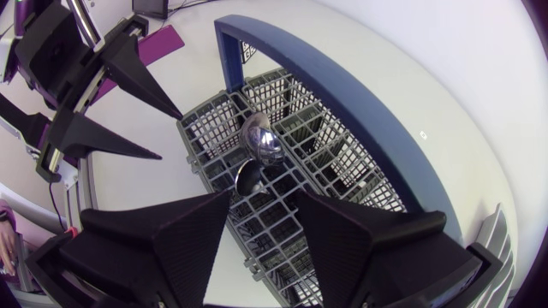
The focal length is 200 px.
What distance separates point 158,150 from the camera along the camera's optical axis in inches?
12.16

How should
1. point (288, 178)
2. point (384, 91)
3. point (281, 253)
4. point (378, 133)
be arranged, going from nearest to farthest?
1. point (378, 133)
2. point (281, 253)
3. point (288, 178)
4. point (384, 91)

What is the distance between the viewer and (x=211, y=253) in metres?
0.088

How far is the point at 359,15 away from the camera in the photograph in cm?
51.5

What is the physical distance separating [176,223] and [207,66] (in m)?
0.426

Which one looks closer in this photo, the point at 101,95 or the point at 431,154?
the point at 431,154

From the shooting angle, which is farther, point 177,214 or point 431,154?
point 431,154

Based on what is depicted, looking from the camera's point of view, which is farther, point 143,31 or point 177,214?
point 143,31

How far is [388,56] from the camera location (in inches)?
16.72

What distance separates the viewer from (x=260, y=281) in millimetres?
207

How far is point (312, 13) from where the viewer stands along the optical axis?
0.552m

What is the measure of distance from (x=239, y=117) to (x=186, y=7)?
844 millimetres

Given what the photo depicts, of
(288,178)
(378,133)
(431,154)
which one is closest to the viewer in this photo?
(378,133)

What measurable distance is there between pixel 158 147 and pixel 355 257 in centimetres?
34.2

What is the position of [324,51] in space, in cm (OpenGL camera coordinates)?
(14.2, 22.7, -42.6)

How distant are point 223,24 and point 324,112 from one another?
12.8cm

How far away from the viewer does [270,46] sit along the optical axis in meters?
0.083

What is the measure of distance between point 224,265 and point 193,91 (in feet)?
1.067

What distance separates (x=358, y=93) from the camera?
0.065m

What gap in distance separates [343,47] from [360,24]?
8.57 inches

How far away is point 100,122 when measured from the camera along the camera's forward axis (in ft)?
1.169

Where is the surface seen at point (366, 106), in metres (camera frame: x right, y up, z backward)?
(0.036, 0.013, -0.062)

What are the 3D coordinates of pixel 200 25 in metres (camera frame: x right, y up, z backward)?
(-0.220, 0.401, -0.541)
